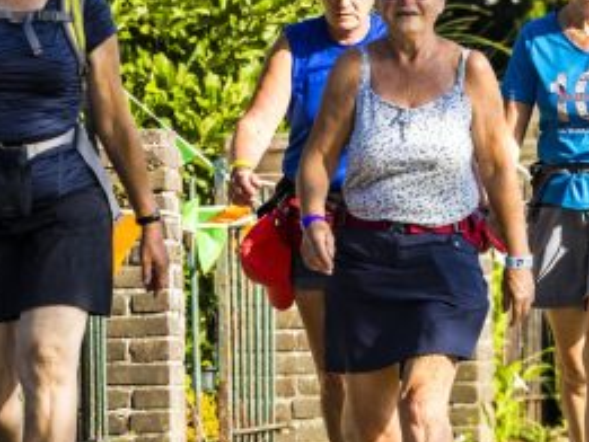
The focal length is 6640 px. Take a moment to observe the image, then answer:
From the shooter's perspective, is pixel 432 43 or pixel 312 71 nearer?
pixel 432 43

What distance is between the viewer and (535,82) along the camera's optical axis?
21.5 metres

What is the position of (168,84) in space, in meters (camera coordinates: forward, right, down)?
(27.54, -0.52, -0.57)

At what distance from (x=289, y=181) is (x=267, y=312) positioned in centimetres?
524

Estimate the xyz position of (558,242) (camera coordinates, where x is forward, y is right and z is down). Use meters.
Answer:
(21.43, 0.85, 0.07)

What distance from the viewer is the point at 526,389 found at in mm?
29197

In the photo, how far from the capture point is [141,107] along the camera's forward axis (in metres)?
24.8

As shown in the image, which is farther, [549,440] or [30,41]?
[549,440]

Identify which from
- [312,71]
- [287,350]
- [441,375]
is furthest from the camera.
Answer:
[287,350]

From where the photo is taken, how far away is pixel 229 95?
27.5 meters

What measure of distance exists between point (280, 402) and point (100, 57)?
8.39m

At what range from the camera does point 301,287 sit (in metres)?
20.9

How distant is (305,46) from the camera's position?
69.5ft

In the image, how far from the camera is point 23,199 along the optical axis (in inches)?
690

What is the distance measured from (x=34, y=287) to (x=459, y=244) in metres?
1.15

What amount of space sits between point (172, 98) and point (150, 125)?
159mm

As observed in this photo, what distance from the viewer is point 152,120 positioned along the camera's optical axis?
1083 inches

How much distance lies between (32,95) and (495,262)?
1046cm

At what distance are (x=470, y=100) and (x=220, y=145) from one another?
9927 millimetres

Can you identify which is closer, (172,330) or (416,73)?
(416,73)

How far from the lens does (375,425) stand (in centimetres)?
1792

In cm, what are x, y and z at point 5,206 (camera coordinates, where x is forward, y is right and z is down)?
(1758, -77, -4)

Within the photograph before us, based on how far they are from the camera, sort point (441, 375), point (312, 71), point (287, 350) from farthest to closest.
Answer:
point (287, 350) → point (312, 71) → point (441, 375)
